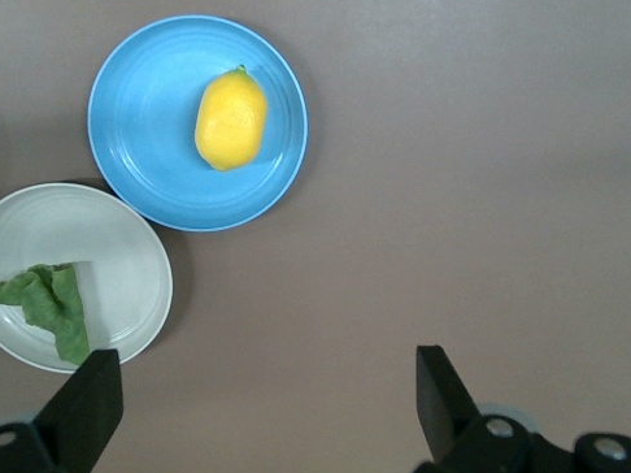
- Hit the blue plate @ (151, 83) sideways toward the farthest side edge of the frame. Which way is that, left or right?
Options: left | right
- right
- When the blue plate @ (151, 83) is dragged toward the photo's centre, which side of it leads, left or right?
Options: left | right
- right
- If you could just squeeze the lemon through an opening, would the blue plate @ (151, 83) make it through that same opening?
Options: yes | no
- no
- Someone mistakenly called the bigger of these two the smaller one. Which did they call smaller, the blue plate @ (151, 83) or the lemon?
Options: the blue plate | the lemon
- the blue plate
